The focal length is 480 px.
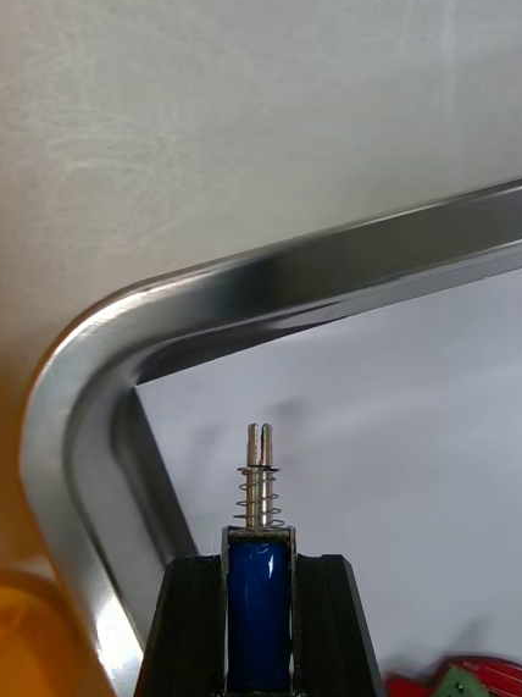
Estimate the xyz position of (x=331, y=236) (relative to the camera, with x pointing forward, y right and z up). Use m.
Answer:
(0.089, 0.013, 0.021)

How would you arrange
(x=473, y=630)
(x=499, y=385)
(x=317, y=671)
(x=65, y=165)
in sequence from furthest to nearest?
(x=473, y=630)
(x=499, y=385)
(x=65, y=165)
(x=317, y=671)

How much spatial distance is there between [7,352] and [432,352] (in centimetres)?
11.0

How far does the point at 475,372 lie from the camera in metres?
0.130

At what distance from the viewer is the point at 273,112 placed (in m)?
0.112

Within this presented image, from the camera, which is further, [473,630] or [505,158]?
[473,630]

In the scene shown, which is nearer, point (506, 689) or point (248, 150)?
point (248, 150)

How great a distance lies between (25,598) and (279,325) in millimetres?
103

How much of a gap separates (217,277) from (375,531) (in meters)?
0.093

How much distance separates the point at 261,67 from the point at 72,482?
101mm

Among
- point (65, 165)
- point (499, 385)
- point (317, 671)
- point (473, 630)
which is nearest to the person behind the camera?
point (317, 671)

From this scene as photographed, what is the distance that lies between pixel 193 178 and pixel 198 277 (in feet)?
0.122

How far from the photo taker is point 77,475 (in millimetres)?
100

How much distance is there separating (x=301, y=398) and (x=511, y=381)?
0.193 feet

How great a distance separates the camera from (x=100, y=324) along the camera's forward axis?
90 millimetres

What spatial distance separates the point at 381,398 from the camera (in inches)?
5.11

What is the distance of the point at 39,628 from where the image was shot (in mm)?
131

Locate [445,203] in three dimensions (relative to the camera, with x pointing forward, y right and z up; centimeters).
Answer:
(9.0, 3.5, 2.7)

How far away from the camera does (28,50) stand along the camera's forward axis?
105 millimetres

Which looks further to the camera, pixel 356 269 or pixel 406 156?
pixel 406 156

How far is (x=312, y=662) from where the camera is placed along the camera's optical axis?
75 mm

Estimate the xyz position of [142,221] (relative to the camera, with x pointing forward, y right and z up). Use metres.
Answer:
(0.116, -0.029, 0.031)

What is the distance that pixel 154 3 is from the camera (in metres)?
0.104
